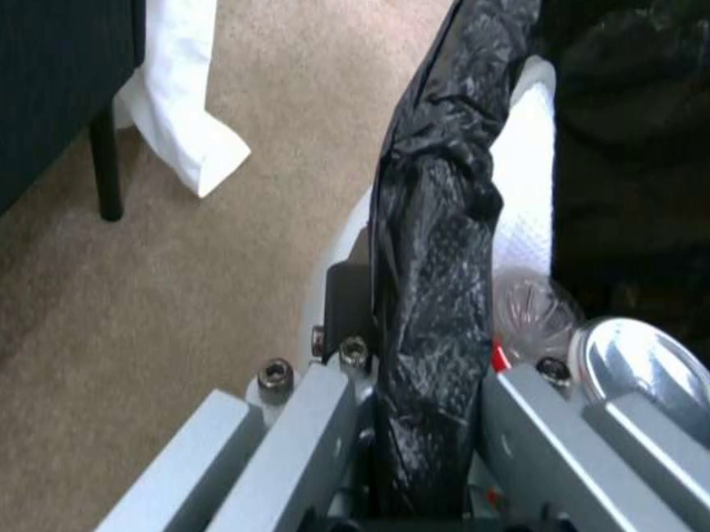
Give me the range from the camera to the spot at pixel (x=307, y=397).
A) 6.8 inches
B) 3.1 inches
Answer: B
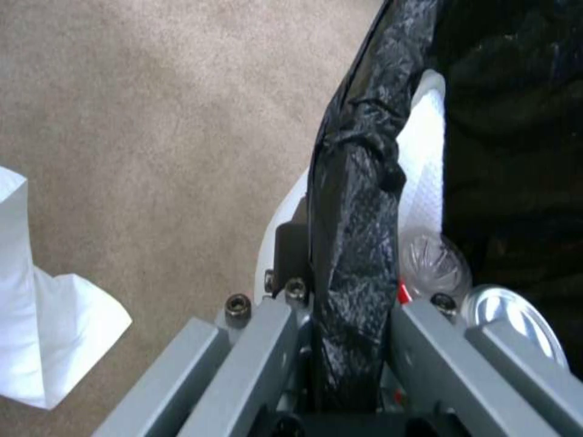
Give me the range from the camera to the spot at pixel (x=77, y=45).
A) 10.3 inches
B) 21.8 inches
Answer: B
